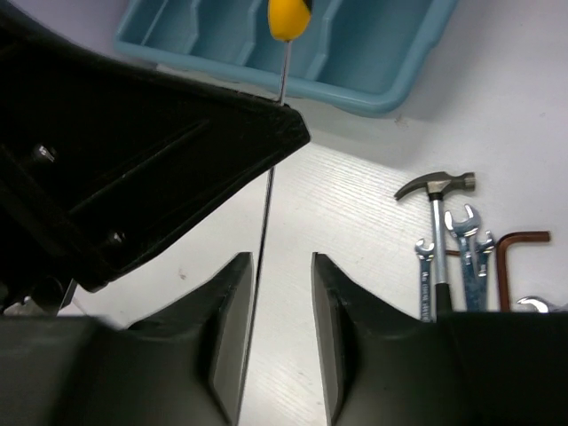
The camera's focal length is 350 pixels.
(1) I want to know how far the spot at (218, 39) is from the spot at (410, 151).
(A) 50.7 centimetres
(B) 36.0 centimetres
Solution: (B)
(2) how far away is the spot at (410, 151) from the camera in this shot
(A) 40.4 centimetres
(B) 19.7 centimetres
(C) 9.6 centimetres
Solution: (A)
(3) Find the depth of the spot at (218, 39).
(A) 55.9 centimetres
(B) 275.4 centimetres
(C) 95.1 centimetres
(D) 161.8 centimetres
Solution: (A)
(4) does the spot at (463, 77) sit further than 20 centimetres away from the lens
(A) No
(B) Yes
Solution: (B)
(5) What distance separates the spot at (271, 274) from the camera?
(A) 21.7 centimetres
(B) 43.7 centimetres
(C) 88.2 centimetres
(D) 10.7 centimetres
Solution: (B)
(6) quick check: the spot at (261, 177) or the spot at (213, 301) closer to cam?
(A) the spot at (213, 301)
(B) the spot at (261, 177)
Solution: (A)
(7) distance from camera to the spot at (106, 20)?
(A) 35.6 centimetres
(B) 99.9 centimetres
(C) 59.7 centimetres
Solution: (C)
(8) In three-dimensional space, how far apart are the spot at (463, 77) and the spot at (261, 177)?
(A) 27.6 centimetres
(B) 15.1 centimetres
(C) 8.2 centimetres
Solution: (A)
